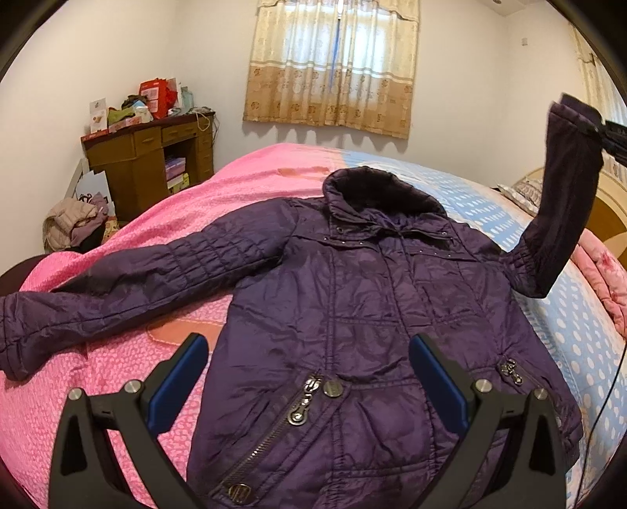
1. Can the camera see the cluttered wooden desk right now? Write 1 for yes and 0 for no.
1
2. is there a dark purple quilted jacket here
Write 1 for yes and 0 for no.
1
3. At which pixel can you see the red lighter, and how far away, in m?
Not visible.
